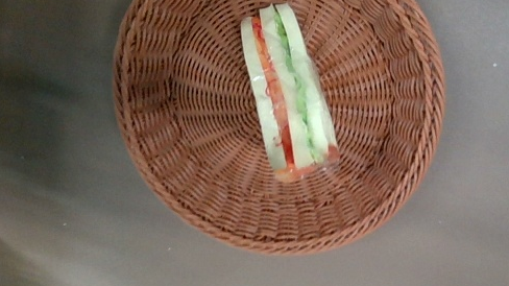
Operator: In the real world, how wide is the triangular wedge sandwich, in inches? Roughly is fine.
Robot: Roughly 2 inches
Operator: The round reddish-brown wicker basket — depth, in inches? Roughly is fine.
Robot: Roughly 16 inches
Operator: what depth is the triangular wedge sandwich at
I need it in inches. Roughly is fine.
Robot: Roughly 12 inches
